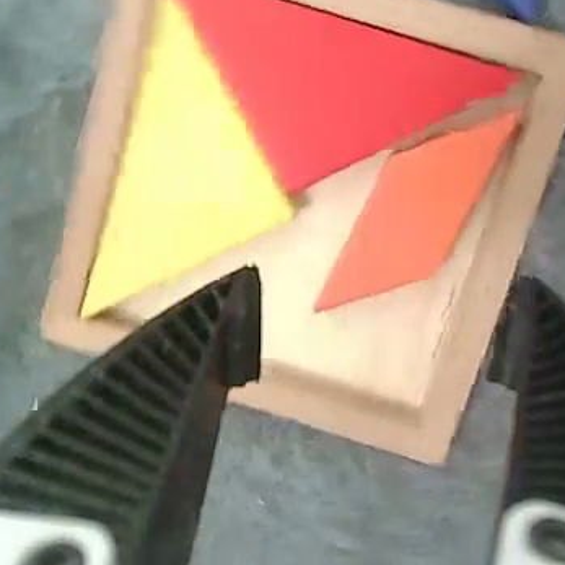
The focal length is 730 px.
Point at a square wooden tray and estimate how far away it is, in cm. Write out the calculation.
Position in the image: (347, 2)
Edge pixels: (82, 132), (519, 255)
Size in pixels = √((519 − 82)² + (255 − 132)²) = 454 px
Actual size ≈ 12.4 cm
Depth = focal length × actual size ÷ size in pixels = 730 × 12.4 ÷ 454 = 19.9 cm
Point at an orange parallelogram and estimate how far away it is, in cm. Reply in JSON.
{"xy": [420, 212], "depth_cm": 19.4}
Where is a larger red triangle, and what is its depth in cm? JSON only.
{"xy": [331, 78], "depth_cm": 19.0}
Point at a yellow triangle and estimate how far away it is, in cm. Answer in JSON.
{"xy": [186, 178], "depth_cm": 20.0}
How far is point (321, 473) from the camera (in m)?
0.219
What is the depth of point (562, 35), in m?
0.185
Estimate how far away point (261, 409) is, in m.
0.217
